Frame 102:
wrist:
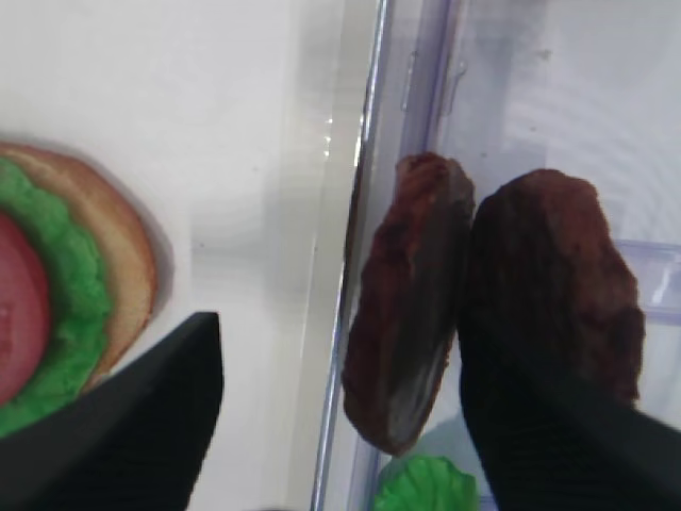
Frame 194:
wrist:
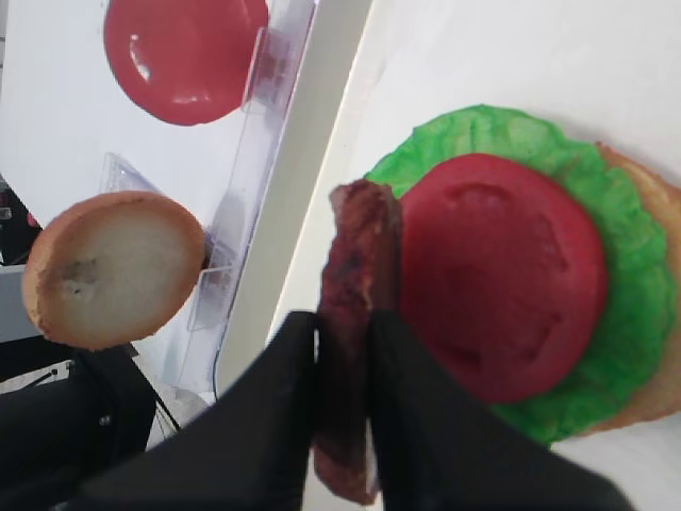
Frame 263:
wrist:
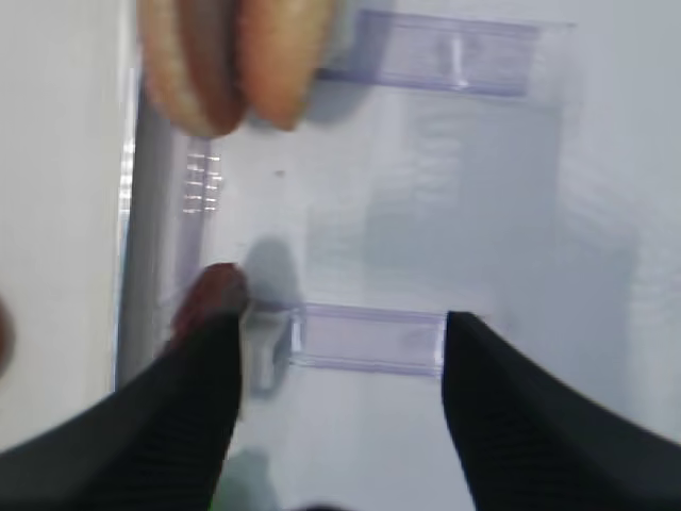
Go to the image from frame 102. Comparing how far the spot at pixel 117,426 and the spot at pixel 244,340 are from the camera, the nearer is the spot at pixel 117,426.
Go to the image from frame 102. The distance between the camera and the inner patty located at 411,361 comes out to 5.1 inches.
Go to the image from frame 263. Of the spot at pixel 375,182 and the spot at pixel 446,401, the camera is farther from the spot at pixel 375,182.
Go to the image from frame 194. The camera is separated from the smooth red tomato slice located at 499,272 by 6.4 inches.
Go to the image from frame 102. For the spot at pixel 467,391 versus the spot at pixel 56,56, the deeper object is the spot at pixel 56,56.
